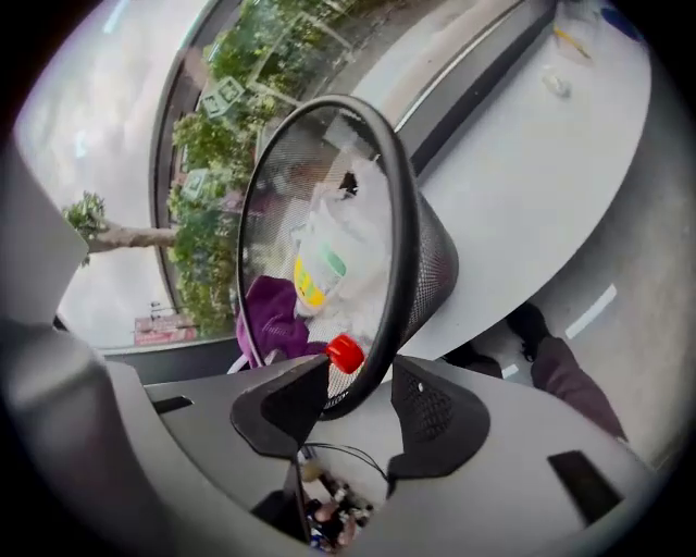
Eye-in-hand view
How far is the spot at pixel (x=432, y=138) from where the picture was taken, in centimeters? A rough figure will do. 22 centimeters
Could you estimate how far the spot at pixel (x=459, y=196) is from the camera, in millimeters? 230 millimeters
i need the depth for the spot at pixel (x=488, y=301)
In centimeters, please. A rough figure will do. 21 centimeters
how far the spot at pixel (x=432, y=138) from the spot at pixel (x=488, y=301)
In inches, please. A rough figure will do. 11 inches
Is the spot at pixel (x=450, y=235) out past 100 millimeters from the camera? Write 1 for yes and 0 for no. 1
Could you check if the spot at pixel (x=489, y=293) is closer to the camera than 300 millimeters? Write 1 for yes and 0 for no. 1
